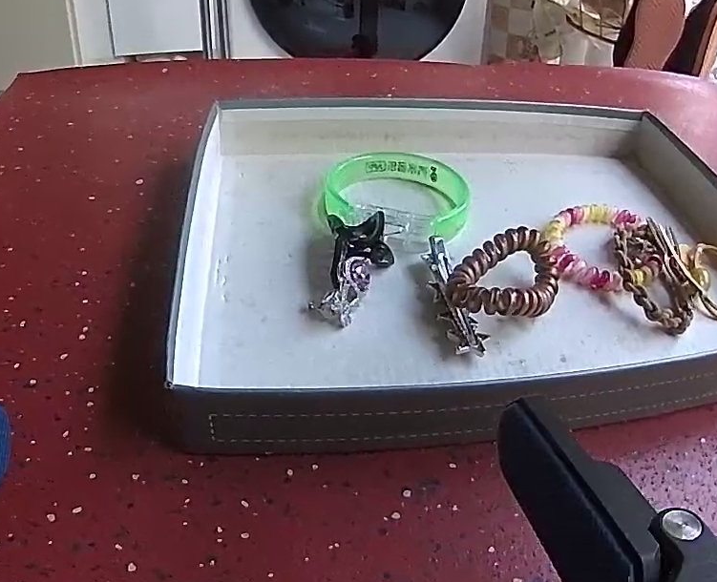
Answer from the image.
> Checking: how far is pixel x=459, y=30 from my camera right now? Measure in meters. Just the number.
1.277
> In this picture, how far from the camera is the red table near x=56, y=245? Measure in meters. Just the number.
0.271
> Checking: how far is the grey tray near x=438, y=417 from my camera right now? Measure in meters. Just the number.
0.187
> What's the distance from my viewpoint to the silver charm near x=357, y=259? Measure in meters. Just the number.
0.249
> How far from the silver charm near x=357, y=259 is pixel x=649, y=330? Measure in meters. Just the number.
0.138
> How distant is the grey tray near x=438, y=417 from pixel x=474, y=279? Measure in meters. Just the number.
0.073
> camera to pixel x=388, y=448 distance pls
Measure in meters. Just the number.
0.198
